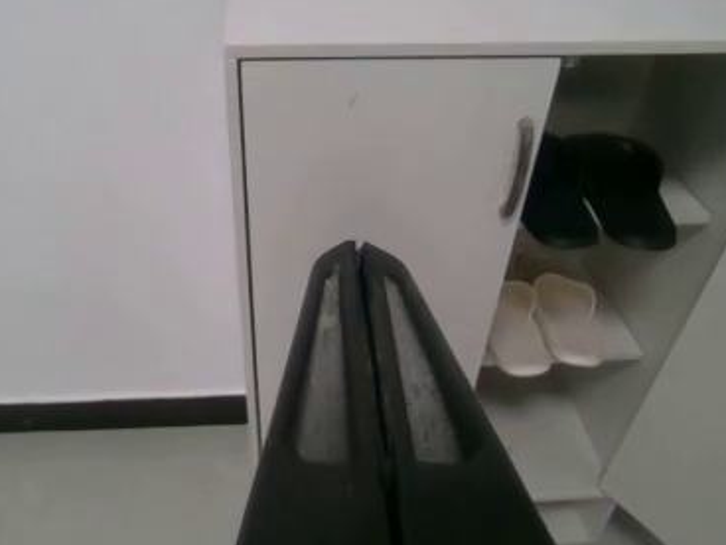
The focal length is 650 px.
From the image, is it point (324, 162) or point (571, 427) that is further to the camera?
point (571, 427)

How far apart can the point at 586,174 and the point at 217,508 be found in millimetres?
715

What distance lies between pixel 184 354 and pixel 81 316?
0.546ft

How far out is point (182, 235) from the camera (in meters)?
0.857

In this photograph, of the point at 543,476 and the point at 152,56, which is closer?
the point at 152,56

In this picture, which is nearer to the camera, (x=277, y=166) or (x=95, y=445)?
(x=277, y=166)

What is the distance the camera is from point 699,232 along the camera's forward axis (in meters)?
0.734

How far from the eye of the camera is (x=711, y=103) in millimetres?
715

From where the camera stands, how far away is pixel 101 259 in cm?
86.0

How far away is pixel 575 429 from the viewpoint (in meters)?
1.007

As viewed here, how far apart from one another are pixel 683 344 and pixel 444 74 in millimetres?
448

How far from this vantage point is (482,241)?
590mm

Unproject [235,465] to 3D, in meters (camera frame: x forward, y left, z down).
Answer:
(1.038, 0.211, 0.317)

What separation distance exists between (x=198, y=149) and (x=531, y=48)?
44.2 centimetres

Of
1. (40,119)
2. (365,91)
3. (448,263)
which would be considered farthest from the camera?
(40,119)

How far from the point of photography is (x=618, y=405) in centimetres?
90.6

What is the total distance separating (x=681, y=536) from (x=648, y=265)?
0.347 meters

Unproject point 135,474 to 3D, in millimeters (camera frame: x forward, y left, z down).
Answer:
(1004, 370, 327)

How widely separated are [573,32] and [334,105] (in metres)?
0.187

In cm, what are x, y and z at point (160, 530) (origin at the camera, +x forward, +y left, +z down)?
(94.7, 30.9, 39.3)

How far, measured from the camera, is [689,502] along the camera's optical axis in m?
0.815

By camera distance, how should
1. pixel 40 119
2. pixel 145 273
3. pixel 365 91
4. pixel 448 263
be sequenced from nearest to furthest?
pixel 365 91
pixel 448 263
pixel 40 119
pixel 145 273

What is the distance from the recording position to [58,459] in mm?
1009
